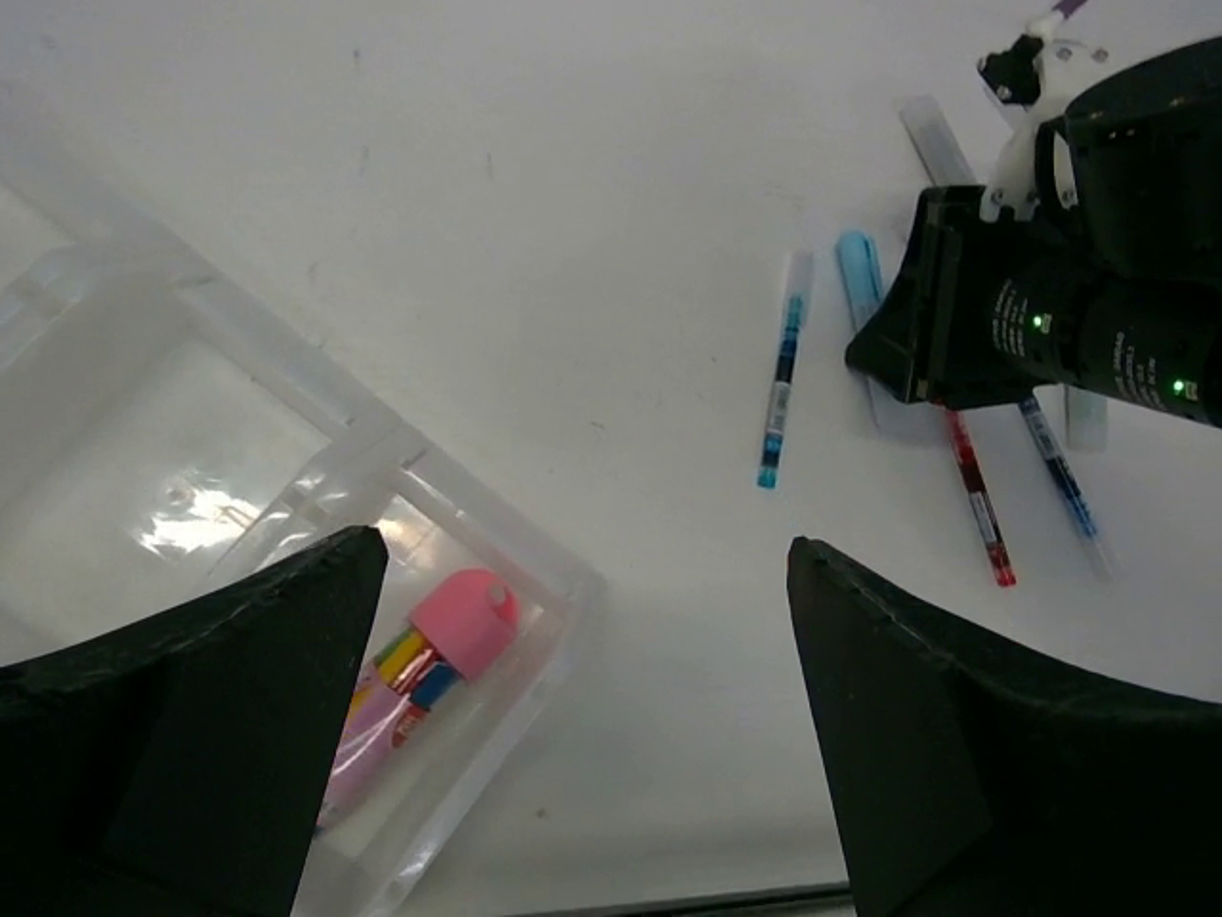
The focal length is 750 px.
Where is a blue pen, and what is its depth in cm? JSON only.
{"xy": [799, 277], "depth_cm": 43.8}
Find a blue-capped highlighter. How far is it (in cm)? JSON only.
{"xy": [902, 421], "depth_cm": 44.0}
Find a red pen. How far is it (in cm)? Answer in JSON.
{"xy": [965, 453], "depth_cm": 44.3}
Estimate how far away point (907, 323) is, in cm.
37.7
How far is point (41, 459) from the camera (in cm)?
32.1
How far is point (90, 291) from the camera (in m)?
0.277
